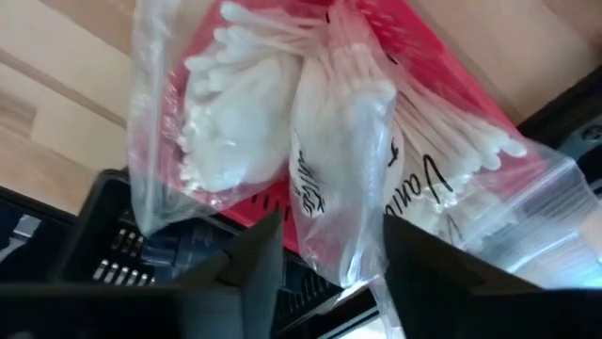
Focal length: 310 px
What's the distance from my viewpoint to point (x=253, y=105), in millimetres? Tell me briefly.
The depth of point (x=253, y=105) is 108 mm.
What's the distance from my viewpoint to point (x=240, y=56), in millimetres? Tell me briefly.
The depth of point (x=240, y=56) is 101 mm.
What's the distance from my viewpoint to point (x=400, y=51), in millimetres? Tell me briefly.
The depth of point (x=400, y=51) is 123 mm.
